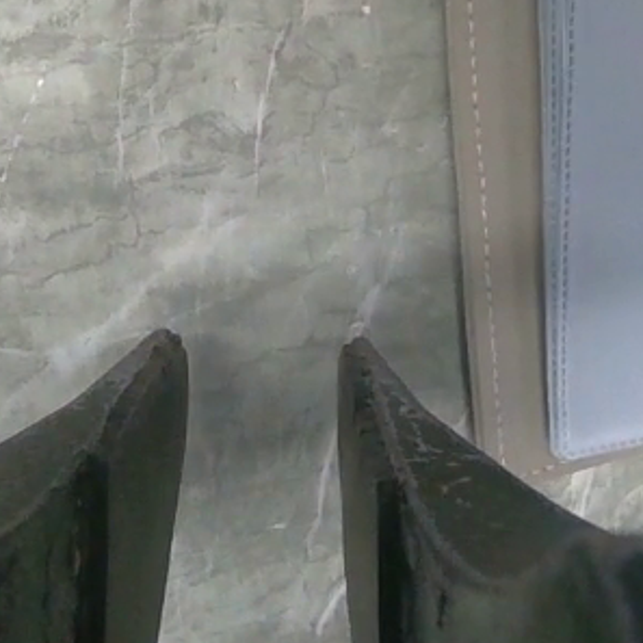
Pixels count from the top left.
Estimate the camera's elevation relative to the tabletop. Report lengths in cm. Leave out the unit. 16
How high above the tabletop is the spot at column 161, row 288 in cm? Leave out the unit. 0
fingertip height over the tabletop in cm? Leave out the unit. 2
